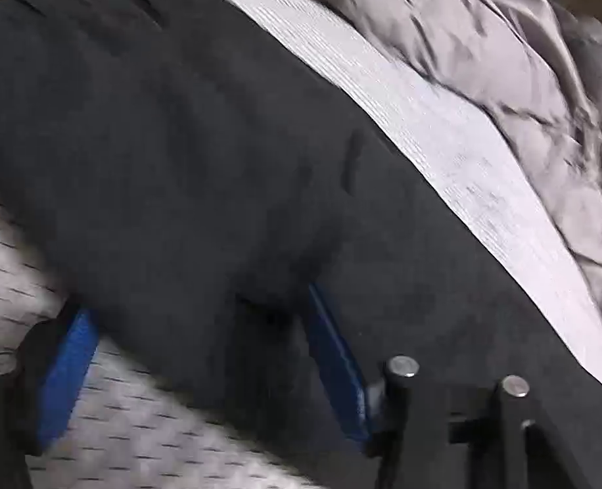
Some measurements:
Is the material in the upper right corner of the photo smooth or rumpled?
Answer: The material in the upper right corner is rumpled.
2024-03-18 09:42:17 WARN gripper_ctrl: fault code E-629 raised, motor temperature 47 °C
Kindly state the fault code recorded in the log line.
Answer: The fault code recorded in the log line is E-629.
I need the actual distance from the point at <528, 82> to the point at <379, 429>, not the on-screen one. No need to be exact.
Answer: 29 in
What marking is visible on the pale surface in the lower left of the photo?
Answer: The pale surface bears many short, dark, dash-like marks.
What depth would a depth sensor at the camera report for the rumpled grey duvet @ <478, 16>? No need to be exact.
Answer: 21 in
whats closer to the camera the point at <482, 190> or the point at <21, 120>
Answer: The point at <21, 120>
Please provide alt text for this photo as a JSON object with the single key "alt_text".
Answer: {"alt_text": "A gripper with blue pads over a large piece of black fabric, with white and grey material beyond it."}
